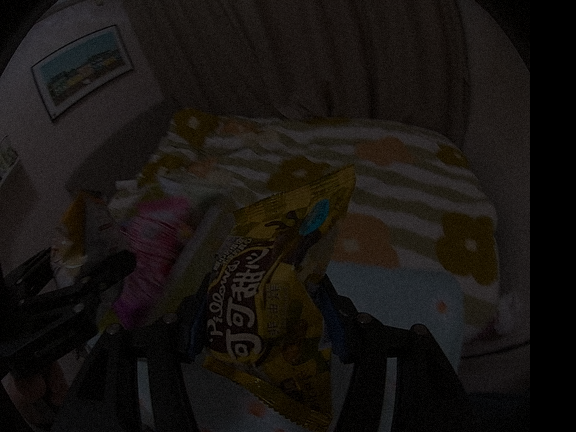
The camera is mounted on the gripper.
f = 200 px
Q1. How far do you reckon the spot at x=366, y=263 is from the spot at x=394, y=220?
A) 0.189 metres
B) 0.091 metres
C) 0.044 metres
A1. A) 0.189 metres

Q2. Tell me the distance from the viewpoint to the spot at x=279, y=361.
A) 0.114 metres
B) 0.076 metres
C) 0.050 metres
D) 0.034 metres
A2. B) 0.076 metres

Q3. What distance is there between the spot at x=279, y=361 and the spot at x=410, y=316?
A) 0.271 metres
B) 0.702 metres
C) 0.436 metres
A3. A) 0.271 metres

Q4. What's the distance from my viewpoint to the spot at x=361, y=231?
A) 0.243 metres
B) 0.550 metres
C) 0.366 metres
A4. B) 0.550 metres

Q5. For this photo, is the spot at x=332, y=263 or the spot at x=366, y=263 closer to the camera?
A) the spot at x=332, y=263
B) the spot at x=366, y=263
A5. A) the spot at x=332, y=263

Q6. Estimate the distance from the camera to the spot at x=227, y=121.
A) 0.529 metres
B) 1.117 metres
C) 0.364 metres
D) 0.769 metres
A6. B) 1.117 metres

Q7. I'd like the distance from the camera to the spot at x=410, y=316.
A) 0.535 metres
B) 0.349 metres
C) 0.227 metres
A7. C) 0.227 metres

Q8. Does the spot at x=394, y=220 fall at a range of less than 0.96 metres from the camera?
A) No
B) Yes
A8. B) Yes

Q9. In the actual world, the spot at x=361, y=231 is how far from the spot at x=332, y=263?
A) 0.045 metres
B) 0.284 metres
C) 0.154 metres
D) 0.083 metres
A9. B) 0.284 metres

